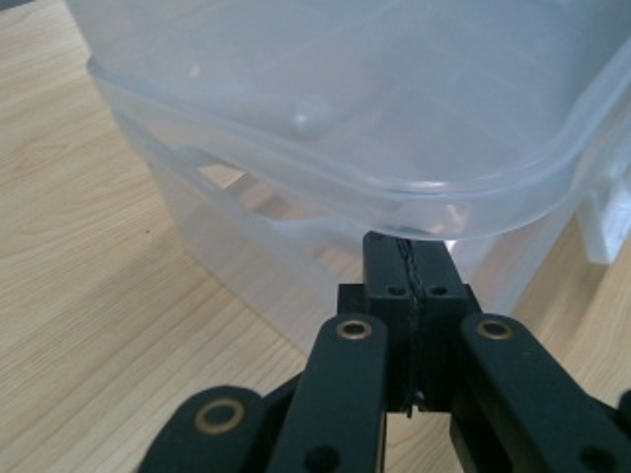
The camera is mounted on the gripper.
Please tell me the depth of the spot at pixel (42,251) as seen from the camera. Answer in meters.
0.262 meters
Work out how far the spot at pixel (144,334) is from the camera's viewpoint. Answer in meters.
0.234 meters
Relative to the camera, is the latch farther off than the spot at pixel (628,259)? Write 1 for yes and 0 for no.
0
